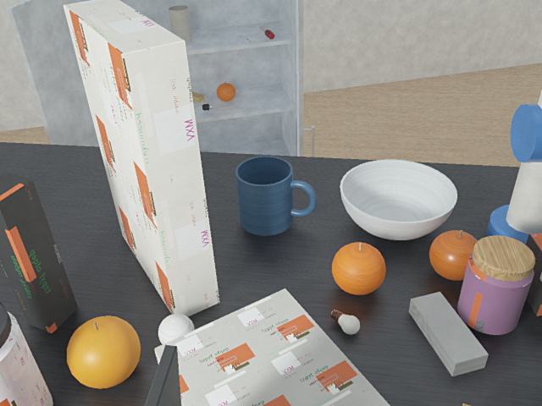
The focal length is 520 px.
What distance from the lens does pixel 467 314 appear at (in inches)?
23.11

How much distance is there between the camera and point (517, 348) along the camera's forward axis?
57.1 centimetres

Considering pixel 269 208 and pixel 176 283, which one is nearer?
pixel 176 283

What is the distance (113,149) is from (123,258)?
185 millimetres

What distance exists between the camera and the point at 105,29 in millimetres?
493

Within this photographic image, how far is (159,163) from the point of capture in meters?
0.50

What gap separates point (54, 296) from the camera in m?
0.60

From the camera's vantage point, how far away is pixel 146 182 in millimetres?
513

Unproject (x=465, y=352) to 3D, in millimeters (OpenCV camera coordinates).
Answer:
(202, 155, 543)

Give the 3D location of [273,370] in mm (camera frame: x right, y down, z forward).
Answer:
(3, 166, 517)

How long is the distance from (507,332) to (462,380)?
8.6cm

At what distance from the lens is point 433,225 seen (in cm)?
67.5

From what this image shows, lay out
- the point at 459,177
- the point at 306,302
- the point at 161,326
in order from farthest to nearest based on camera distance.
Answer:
the point at 459,177
the point at 306,302
the point at 161,326

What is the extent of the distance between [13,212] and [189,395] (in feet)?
0.82

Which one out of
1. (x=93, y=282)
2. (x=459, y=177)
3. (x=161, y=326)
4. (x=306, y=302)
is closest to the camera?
(x=161, y=326)

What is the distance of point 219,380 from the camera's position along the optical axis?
51.0 cm

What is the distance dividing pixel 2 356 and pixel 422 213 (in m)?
0.56

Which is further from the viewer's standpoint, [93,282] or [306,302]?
[93,282]

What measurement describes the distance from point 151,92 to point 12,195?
18.4 centimetres

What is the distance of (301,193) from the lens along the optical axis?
32.79 inches

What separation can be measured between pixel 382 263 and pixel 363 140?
216.2 centimetres

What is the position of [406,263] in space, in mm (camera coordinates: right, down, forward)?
(178, 80, 689)
